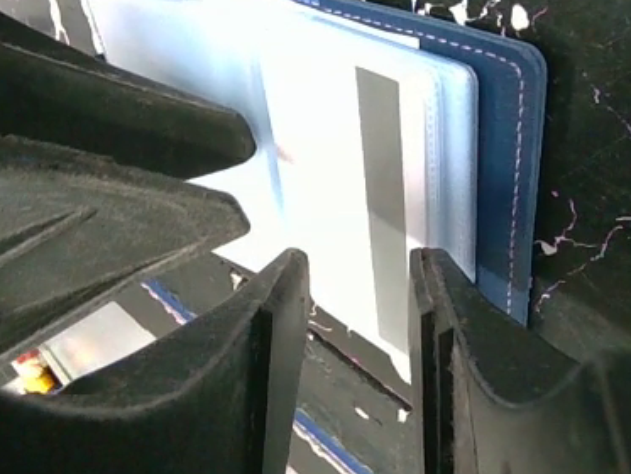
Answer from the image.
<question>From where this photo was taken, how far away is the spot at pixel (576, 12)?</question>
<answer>4.3 inches</answer>
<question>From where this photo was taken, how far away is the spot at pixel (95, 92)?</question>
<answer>6.9 inches</answer>
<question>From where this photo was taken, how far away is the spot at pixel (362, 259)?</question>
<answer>7.1 inches</answer>
